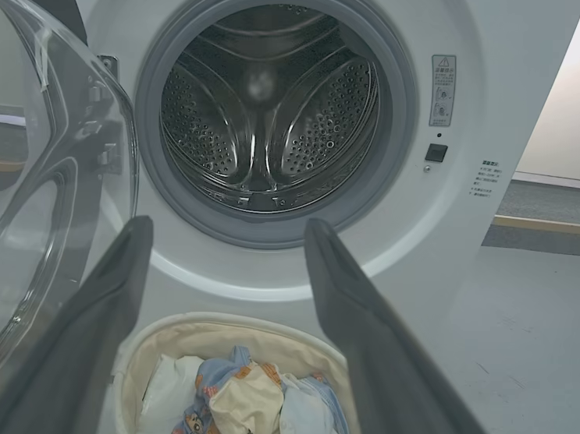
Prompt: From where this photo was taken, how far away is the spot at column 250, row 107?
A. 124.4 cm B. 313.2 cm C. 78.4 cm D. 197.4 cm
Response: C

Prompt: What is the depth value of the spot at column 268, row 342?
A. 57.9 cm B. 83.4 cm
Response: A

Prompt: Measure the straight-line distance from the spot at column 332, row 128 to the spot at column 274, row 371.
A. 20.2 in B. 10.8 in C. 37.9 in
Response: A

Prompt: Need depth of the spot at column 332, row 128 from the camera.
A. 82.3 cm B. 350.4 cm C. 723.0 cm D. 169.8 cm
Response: A

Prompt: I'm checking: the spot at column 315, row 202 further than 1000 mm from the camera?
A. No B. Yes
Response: A

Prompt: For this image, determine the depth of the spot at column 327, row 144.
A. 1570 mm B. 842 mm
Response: B

